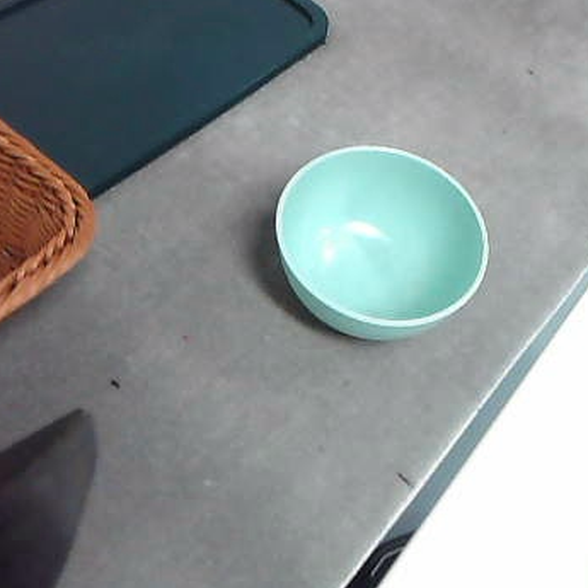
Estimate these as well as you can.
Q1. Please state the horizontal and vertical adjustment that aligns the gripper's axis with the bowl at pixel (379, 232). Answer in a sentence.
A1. The gripper should go 0.1 centimetres to the left and 9.5 centimetres down.

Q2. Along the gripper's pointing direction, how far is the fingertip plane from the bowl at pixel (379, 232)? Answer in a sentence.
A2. Along the tool axis, the bowl at pixel (379, 232) sits beyond the tool tip by 35.4 centimetres.

